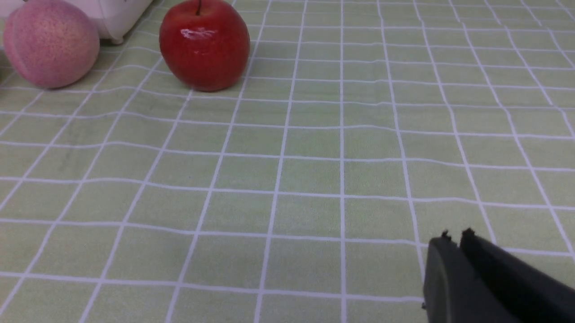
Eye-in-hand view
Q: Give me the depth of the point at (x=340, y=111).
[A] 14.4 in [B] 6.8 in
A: [A] 14.4 in
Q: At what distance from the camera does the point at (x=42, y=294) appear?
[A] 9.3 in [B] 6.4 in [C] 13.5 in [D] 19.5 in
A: [A] 9.3 in
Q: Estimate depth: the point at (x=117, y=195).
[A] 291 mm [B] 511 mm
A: [A] 291 mm
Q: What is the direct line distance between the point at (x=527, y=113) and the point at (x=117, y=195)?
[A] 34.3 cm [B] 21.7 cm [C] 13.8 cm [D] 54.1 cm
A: [A] 34.3 cm
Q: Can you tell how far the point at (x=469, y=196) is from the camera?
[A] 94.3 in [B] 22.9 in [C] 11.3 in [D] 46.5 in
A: [C] 11.3 in
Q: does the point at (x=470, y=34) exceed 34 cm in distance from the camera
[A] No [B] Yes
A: [B] Yes
